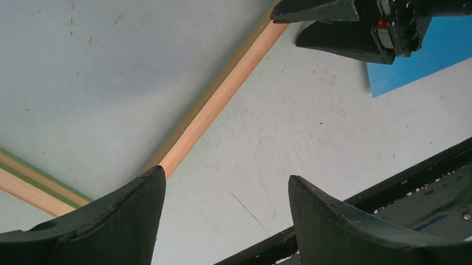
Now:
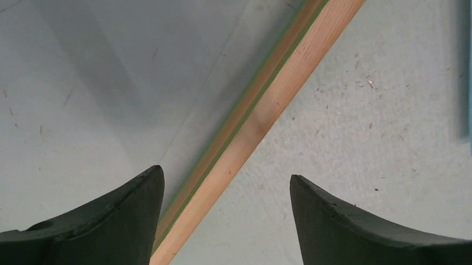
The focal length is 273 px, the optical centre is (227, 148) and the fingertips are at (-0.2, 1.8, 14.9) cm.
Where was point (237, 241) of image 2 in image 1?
[223, 163]
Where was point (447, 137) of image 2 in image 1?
[358, 86]
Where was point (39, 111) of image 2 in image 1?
[94, 24]
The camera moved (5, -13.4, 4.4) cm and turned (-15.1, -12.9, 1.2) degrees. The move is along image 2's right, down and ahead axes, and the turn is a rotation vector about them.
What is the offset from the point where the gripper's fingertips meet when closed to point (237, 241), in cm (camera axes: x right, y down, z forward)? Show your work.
Same point in image 1: (223, 163)
Lens distortion: small
Corrected for the turn = (223, 163) rotated by (15.1, 12.9, -1.2) degrees = (286, 89)
Parallax in y = 89 - 241 = -152 px
Pixels from centre = 89 - 148 = -59 px
Depth = (focal length · move down - pixels from centre · move ahead) / parallax = (273 · (-13.4) - (-59) · 4.4) / (-152) = (-3658.2 - (-259.6)) / (-152) = -3398.6 / (-152) = 22.4 cm
Right of the camera = (x - centre x) · depth / focal length = (237 - 227) · 22.4 / 273 = 0.8 cm
Down from the camera = (y - centre y) · depth / focal length = (241 - 148) · 22.4 / 273 = 7.6 cm
Offset = (right, down, depth) - fingertips = (0.8, 7.6, 22.4) - (-0.2, 1.8, 14.9) = (1.0, 5.8, 7.5) cm
Between the fingers? no
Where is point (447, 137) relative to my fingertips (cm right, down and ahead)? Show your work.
Same point in image 1: (358, 86)
Lens distortion: small
Corrected for the turn = (358, 86) rotated by (15.1, 12.9, -1.2) degrees = (464, -19)
Parallax in y = -19 - 137 = -156 px
Pixels from centre = -19 - 148 = -167 px
Depth = (focal length · move down - pixels from centre · move ahead) / parallax = (273 · (-13.4) - (-167) · 4.4) / (-156) = (-3658.2 - (-734.8)) / (-156) = -2923.4 / (-156) = 18.7 cm
Right of the camera = (x - centre x) · depth / focal length = (447 - 227) · 18.7 / 273 = 15.1 cm
Down from the camera = (y - centre y) · depth / focal length = (137 - 148) · 18.7 / 273 = -0.8 cm
Offset = (right, down, depth) - fingertips = (15.1, -0.8, 18.7) - (-0.2, 1.8, 14.9) = (15.3, -2.6, 3.8) cm
Between the fingers? no
